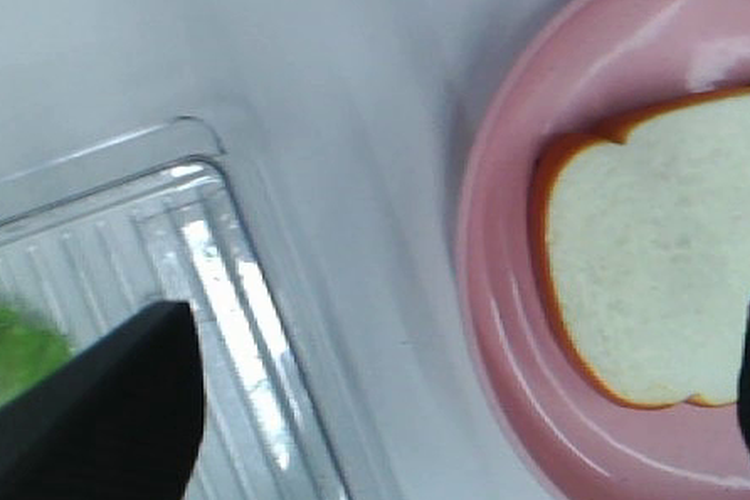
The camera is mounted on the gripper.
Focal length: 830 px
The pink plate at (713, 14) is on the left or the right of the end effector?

Right

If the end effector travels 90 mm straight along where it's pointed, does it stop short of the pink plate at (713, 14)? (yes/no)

Yes

